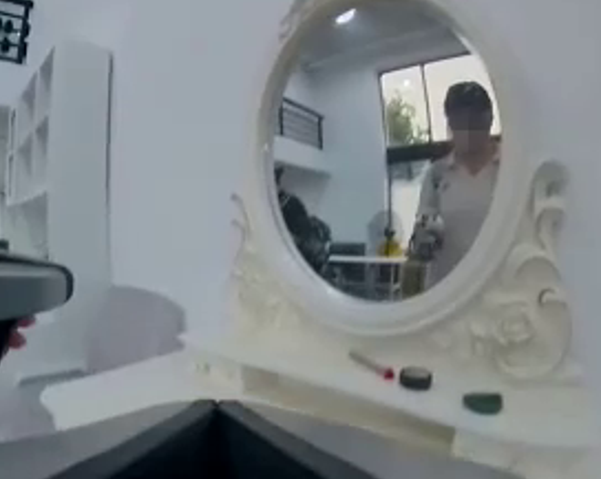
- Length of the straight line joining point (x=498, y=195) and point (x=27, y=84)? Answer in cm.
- 191.2 cm
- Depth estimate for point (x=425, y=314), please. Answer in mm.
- 526 mm
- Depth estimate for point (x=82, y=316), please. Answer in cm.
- 105.7 cm
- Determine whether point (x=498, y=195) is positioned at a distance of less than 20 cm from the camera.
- No
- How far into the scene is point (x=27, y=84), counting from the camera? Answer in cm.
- 121.1 cm
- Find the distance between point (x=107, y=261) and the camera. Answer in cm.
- 114.7 cm
